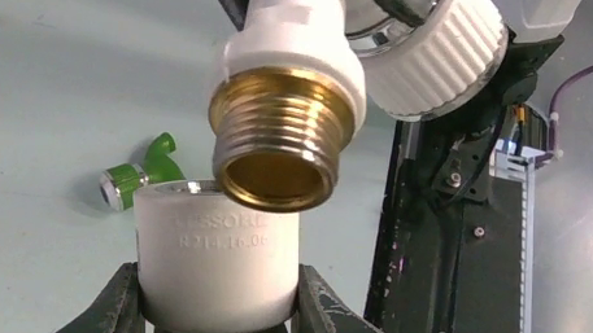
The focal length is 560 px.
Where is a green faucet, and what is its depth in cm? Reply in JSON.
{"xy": [123, 178], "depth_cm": 47.9}
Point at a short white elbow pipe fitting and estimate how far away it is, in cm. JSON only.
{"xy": [287, 104], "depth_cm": 8.5}
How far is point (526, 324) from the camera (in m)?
0.481
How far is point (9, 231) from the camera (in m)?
0.488
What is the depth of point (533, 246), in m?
0.518
